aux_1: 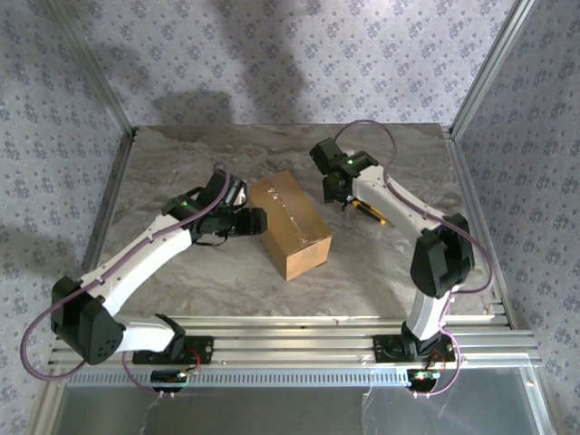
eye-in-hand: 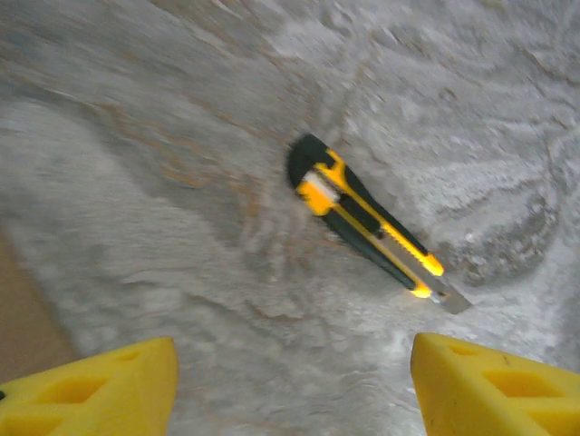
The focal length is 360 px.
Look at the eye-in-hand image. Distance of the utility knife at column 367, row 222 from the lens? 24.3 centimeters
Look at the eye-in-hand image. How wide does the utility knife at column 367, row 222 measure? 3.4 centimeters
